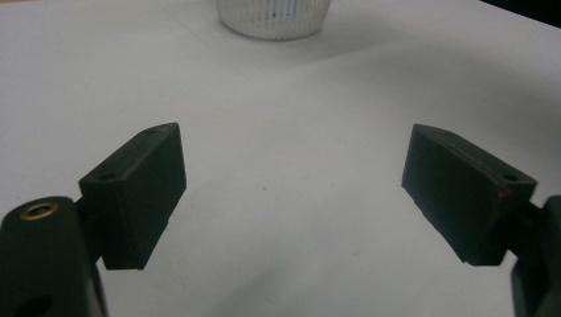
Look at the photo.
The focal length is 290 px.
Q1. Check whether point x=267, y=241 lies at a greater depth than point x=279, y=94.
A1. no

Q2. Tell me which of point x=166, y=24 and point x=86, y=226 is more distant from the lens.
A2. point x=166, y=24

Q3. what is distance of point x=29, y=186 to the camera
Answer in millimeters. No need to be exact. Don't use digits.
A3. one hundred fifty-one millimetres

Q4. What is the depth value of point x=368, y=173 (millimeters)? No need to be exact. Don't use digits.
A4. one hundred ninety-two millimetres

